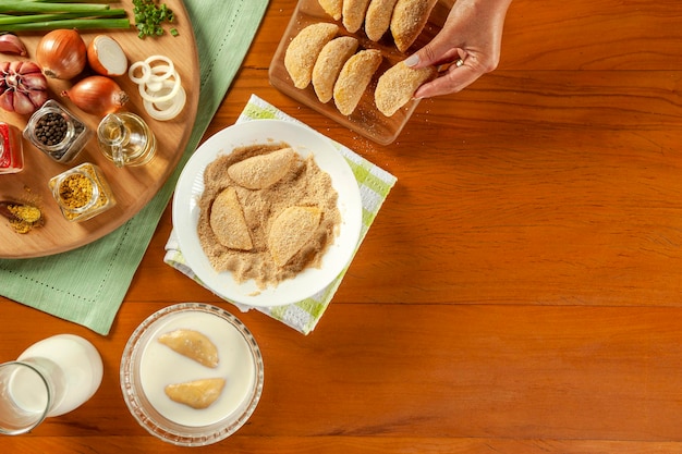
The camera's distance to the fried pastry @ (263, 169) comes out to 108.2 centimeters.
The direct distance between the fried pastry @ (263, 169) and the brown onion @ (97, 95) works out to 20.5 centimeters.
Straight-line distance, the glass bowl @ (182, 369) to the white plate @ (303, 148): 29.1 centimeters.
From where the picture was taken, the small glass jar @ (57, 132) is about 106.5 centimeters away.
As far as I can tell, the white plate is 109.7 centimeters from the camera.
